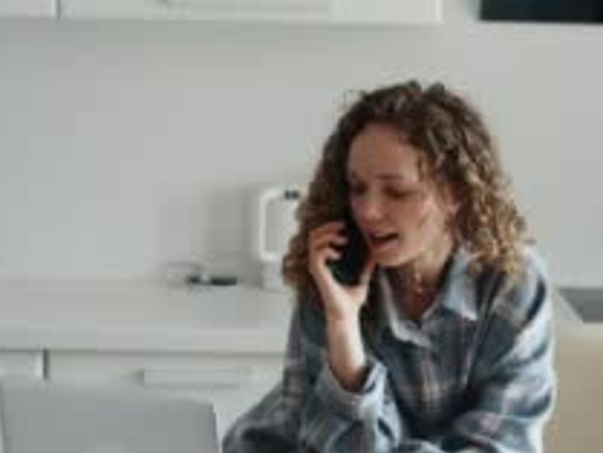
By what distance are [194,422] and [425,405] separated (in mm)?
507

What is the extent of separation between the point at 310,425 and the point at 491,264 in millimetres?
308

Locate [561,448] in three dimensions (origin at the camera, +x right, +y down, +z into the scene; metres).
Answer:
(0.39, 0.33, 2.88)

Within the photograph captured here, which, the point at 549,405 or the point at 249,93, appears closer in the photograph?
the point at 549,405

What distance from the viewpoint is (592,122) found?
13.5 ft

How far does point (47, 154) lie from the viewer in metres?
4.12

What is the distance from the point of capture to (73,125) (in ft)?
13.5

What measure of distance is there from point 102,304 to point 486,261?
1.52 m

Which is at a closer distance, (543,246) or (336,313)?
(336,313)

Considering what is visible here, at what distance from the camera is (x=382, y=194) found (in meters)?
2.41

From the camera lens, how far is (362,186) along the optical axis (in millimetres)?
2417

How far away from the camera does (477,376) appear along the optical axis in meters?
2.47

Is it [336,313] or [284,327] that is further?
[284,327]

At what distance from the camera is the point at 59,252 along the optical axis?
4.14 m

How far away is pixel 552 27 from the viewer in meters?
4.08

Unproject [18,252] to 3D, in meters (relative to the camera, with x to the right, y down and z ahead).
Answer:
(-0.60, 0.05, 4.14)

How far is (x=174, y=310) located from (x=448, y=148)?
148 cm

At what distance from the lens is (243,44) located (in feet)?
13.4

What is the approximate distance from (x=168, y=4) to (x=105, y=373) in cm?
71

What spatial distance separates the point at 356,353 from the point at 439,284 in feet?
0.54

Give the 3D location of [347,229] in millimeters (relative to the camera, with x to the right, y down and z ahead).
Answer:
(59, 4, 2476)
